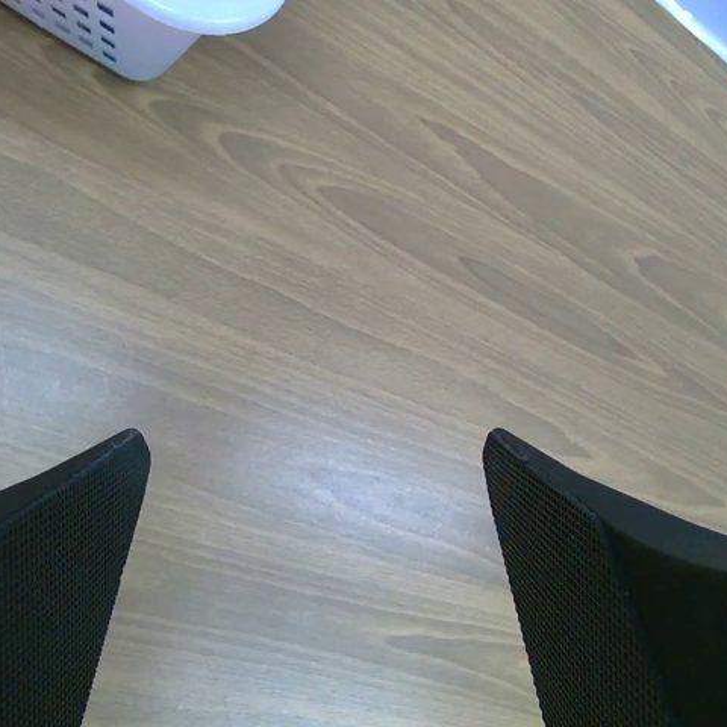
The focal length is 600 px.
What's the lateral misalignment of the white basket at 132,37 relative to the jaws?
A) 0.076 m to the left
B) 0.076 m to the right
A
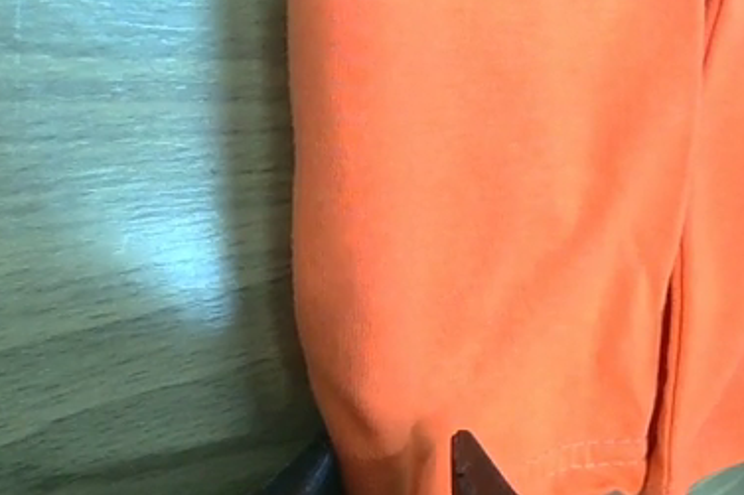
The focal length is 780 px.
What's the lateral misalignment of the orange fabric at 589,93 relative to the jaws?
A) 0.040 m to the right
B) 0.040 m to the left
A
